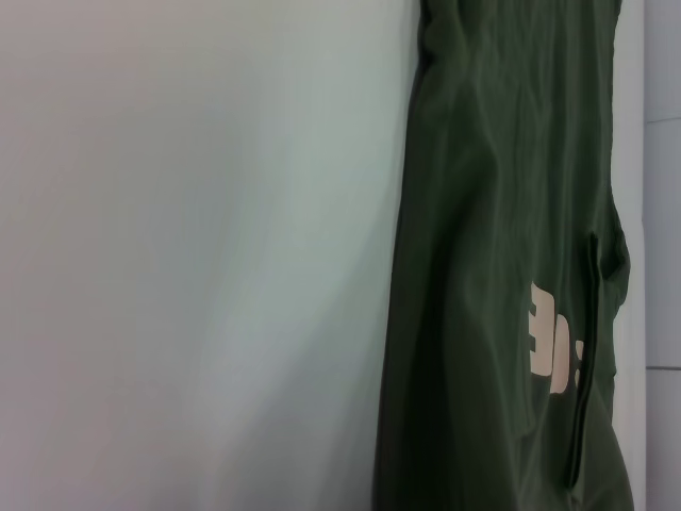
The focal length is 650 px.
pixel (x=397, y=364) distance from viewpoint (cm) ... 22
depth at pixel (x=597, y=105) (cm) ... 54
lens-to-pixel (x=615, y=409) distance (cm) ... 64
